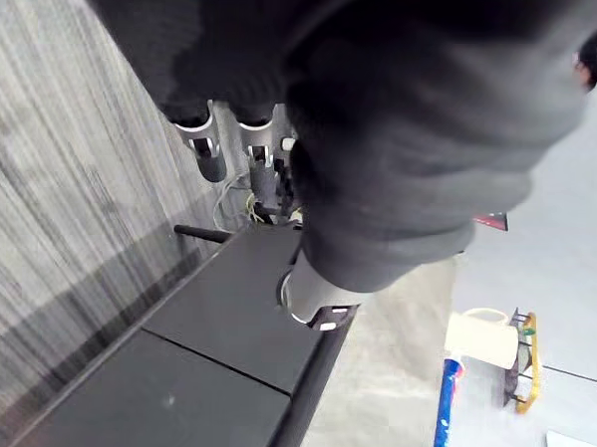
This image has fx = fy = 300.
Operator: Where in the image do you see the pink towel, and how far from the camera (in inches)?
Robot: This photo doesn't show any pink towel.
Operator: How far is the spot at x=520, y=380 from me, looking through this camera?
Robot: Looking through the camera, the spot at x=520, y=380 is about 29.2 in away.
